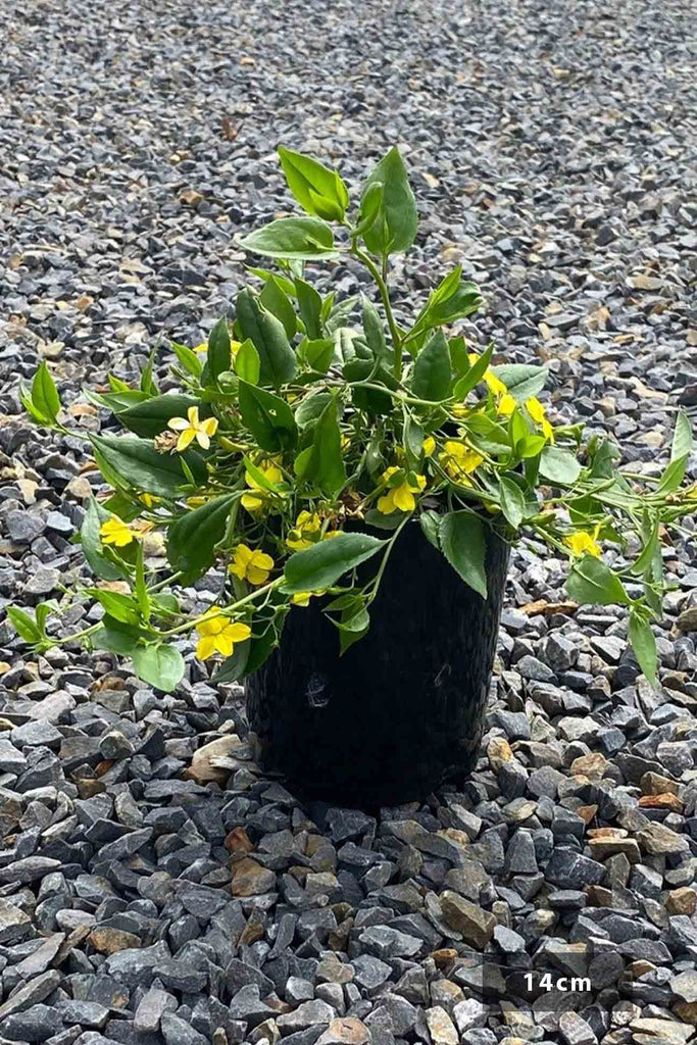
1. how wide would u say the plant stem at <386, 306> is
4 mm
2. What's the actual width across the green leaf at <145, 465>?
23 mm
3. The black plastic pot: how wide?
125 mm
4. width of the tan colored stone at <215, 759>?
22 mm
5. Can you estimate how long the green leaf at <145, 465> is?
56 mm
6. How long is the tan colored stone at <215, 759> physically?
38 mm
